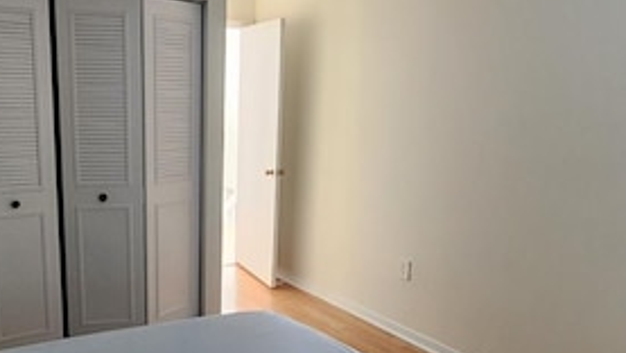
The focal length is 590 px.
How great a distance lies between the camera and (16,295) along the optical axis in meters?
2.86

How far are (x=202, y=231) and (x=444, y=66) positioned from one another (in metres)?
1.65

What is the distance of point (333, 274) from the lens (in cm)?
431

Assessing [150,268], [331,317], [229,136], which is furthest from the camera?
[229,136]

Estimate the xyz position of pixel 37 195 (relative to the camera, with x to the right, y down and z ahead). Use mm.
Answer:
(-1445, 99, 2901)

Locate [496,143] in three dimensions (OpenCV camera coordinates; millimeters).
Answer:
(890, -149, 3199)

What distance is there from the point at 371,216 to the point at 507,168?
1.02 m

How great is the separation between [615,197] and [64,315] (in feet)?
8.97

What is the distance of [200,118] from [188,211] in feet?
1.81

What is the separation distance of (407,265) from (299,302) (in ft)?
3.32

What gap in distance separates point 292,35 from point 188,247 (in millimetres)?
1900

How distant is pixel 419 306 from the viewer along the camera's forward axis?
364 cm

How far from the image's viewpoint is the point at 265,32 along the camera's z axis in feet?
14.4

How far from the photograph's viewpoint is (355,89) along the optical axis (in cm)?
401

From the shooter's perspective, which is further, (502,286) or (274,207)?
(274,207)

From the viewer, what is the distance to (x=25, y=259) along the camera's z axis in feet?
9.46

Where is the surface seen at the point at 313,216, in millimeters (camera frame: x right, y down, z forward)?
(-29, 309, 4487)

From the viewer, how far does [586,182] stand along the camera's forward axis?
9.34 feet

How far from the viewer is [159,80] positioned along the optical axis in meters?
3.24

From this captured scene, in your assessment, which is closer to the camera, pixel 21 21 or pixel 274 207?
pixel 21 21

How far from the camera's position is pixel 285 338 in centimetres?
207

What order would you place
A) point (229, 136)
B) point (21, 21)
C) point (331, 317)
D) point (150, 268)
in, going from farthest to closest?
point (229, 136) > point (331, 317) > point (150, 268) > point (21, 21)

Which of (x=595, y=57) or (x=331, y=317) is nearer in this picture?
(x=595, y=57)
